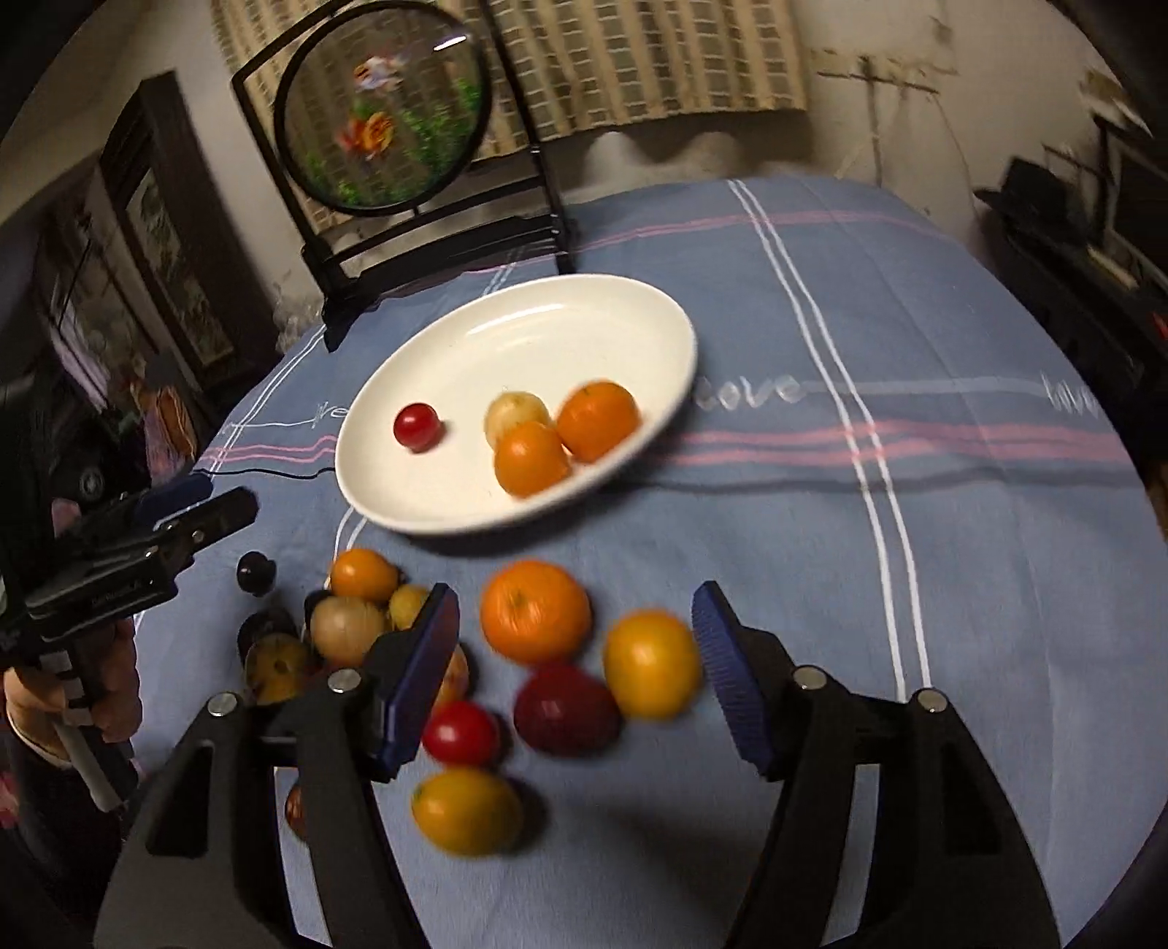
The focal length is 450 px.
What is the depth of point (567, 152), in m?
0.894
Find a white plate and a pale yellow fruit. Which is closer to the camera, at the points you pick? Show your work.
White plate: pixel (526, 329), depth ~ 35.4 cm
Pale yellow fruit: pixel (515, 411), depth ~ 24.0 cm
Depths: 24.0 < 35.4
Closer to the camera: pale yellow fruit
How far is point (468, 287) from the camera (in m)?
0.497
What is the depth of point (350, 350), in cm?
45.8
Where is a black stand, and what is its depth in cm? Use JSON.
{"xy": [380, 139], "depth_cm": 38.3}
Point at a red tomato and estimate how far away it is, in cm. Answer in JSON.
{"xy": [417, 428], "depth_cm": 28.2}
